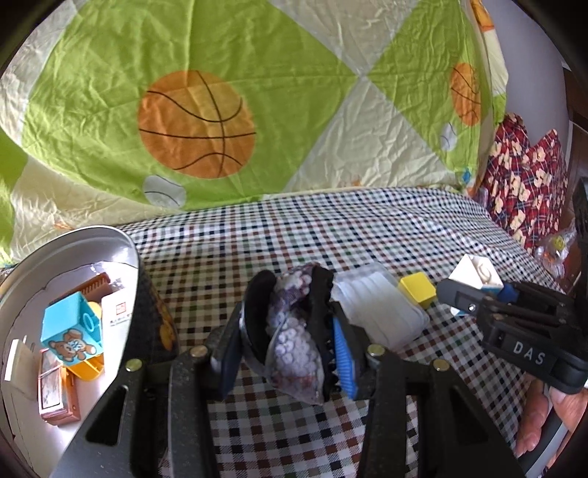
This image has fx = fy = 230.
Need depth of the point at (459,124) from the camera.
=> 33.0 cm
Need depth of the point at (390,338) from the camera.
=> 14.3 cm
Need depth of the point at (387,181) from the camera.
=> 38.9 cm
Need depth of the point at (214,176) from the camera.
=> 29.7 cm
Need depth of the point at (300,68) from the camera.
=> 22.5 cm
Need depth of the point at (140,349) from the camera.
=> 9.0 cm
